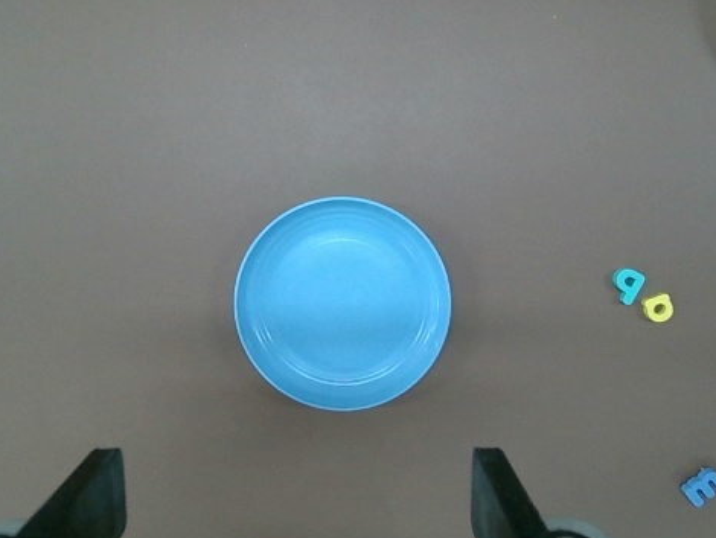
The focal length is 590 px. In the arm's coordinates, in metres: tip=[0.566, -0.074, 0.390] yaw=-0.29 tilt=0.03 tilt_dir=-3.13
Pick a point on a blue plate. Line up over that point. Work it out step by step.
Blue plate: pixel (343, 288)
Going straight down, the gripper lands at: (338, 264)
Error right in the image ≈ 0.004 m
Error up in the image ≈ -0.024 m
Image right, in the arm's axes = (cos(yaw), sin(yaw)) = (cos(-0.29), sin(-0.29)) = (0.958, -0.286)
Image up, in the arm's axes = (-sin(yaw), cos(yaw)) = (0.286, 0.958)
Move = error right × image right + error up × image up = 0.004 × (0.958, -0.286) + (-0.024) × (0.286, 0.958) = (-0.003, -0.024) m
New position = tip + move = (0.566, -0.074) + (-0.003, -0.024) = (0.563, -0.098) m
Length of the move = √((-0.003)² + (-0.024)²) = 0.024 m
Already lined up (within 0.02 m)? 0.024 ≥ 0.02, so no
